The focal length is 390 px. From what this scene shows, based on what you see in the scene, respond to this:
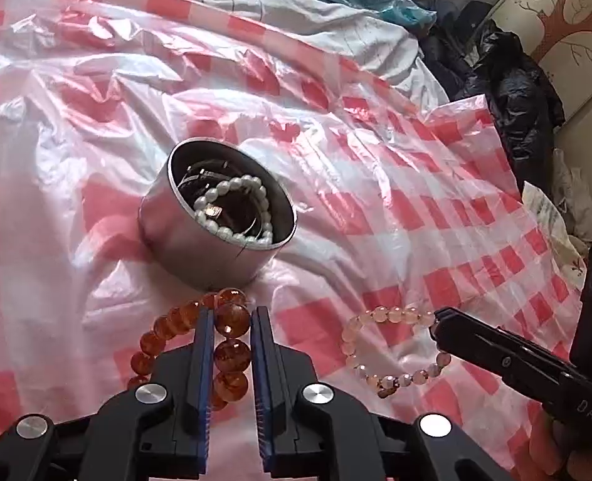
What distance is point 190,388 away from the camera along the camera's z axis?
8.1cm

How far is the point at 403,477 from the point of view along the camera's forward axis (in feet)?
0.23

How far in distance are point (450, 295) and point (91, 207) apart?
38.4cm

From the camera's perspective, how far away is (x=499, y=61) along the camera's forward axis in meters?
0.92

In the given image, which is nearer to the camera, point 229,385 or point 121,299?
point 229,385

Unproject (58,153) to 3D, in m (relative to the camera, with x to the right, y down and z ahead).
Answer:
(-0.147, -0.054, 0.204)

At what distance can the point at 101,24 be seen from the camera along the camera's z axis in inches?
11.87

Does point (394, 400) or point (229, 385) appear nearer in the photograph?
point (229, 385)

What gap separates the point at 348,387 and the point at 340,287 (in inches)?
3.38

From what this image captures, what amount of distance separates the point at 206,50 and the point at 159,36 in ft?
0.19

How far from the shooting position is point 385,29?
0.90 m

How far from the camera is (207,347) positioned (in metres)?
0.10

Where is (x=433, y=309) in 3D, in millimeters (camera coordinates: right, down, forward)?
(151, 74, 398)

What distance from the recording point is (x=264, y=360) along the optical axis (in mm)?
97

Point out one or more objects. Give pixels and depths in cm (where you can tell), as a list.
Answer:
- white pearl bracelet (230, 206)
- round metal tin (211, 253): 22.2 cm
- amber bead bracelet (167, 334)

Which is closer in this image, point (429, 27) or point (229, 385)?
point (229, 385)

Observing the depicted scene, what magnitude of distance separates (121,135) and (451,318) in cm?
24.7

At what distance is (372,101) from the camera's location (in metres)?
0.66
